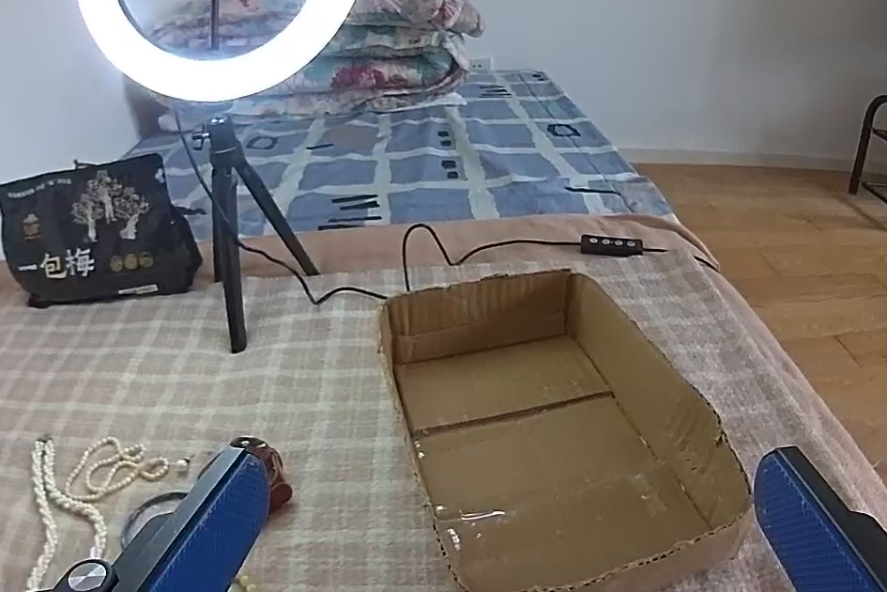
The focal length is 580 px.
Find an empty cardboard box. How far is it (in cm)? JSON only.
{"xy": [695, 408], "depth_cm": 34.2}
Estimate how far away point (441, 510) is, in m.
0.331
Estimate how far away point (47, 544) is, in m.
0.263
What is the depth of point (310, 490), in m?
0.342
